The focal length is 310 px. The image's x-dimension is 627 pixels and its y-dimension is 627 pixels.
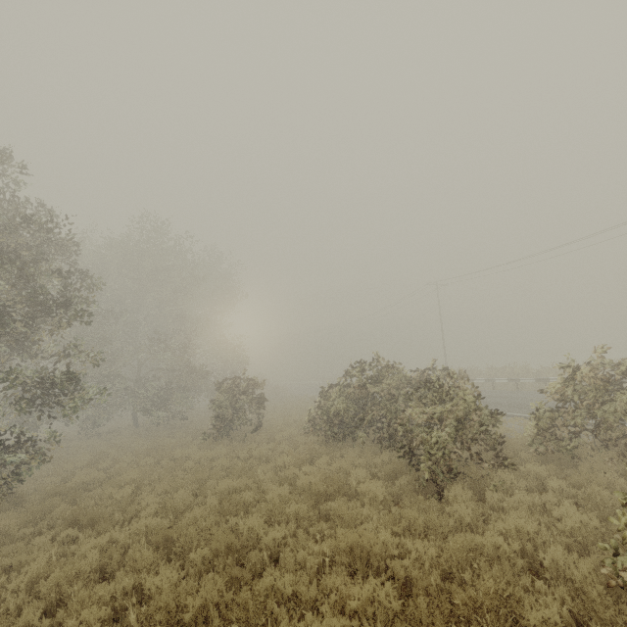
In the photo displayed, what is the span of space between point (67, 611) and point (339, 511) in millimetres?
4722

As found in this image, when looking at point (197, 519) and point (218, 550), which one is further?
point (197, 519)

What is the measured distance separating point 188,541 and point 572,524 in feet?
22.8

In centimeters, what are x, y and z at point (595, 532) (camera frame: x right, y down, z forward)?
(454, 353, 506)

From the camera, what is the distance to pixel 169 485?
9.92 m

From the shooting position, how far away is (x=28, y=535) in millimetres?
7988

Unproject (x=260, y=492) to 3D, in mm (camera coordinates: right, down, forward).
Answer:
(-1577, 5280, 9258)

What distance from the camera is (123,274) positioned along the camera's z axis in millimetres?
25391

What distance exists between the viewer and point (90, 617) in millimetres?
4430

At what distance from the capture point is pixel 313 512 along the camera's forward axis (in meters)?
7.36

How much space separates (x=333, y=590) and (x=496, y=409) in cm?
614

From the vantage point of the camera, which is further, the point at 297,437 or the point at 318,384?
the point at 318,384

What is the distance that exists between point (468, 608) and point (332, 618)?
1679 mm

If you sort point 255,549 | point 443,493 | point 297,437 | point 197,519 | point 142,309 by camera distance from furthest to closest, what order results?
point 142,309
point 297,437
point 197,519
point 443,493
point 255,549

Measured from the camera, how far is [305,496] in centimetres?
827

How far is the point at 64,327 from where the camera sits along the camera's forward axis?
8.84 metres

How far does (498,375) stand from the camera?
27.5 metres

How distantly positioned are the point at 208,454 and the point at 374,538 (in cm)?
936

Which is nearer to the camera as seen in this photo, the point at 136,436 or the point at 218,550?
the point at 218,550

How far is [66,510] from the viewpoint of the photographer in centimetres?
878

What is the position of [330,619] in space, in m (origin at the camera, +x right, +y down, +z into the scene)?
(0.22, 3.89, 3.98)

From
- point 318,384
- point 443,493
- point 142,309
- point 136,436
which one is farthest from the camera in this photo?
point 318,384

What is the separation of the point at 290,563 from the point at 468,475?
4725mm
